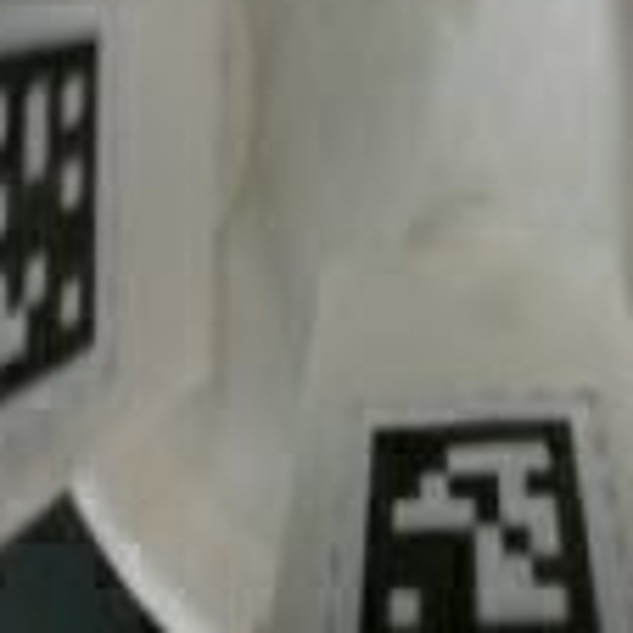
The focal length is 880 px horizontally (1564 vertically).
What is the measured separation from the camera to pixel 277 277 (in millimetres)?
149

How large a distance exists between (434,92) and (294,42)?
0.02 meters

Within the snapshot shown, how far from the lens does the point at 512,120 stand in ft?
0.43

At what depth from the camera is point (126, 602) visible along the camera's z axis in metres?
0.18

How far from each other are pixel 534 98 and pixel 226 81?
4.8 cm

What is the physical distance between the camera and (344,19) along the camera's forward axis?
139 mm

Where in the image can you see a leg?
(484, 574)

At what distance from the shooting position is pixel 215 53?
13.5 cm

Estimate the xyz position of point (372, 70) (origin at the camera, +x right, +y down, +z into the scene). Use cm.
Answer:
(0.9, -2.2, 13.9)

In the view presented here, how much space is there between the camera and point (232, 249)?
15.0cm

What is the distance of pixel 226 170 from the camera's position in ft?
0.48

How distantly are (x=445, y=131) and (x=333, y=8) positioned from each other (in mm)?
21

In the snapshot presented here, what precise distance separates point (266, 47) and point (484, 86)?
1.40 inches

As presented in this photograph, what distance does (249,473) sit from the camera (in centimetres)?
15.4

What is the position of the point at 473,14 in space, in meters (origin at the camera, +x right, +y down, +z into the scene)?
(0.023, -0.025, 0.130)
